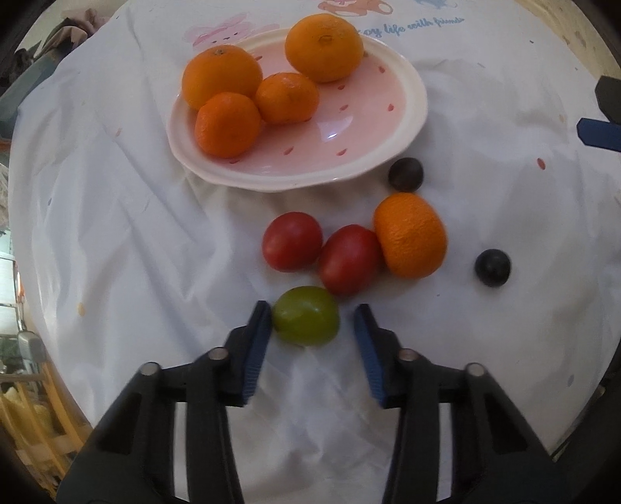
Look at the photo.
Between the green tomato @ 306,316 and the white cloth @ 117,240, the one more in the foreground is the green tomato.
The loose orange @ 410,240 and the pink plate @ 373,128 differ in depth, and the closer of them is the loose orange.
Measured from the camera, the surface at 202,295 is five inches away.
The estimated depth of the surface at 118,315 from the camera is five inches.
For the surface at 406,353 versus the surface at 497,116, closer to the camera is the surface at 406,353.
